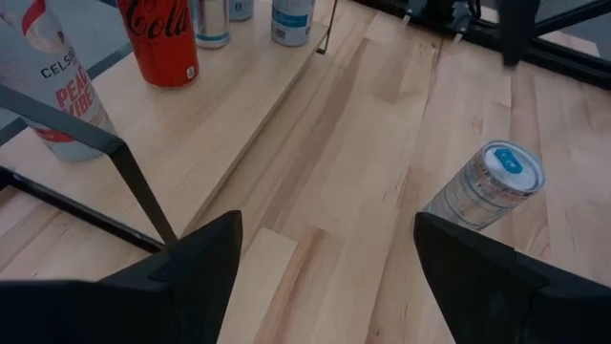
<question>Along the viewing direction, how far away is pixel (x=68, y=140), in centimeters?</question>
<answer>26.6 cm</answer>
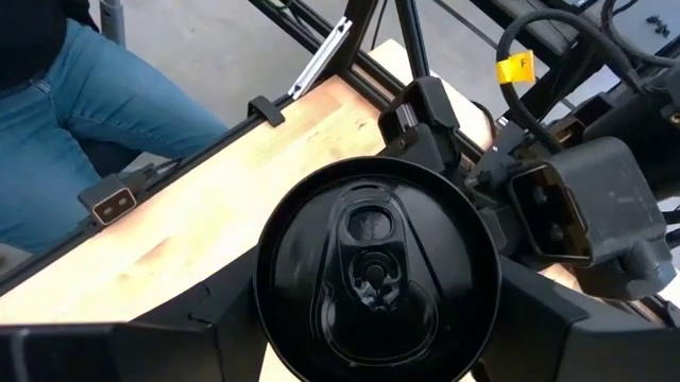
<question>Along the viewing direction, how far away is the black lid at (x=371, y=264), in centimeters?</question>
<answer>7.9 cm</answer>
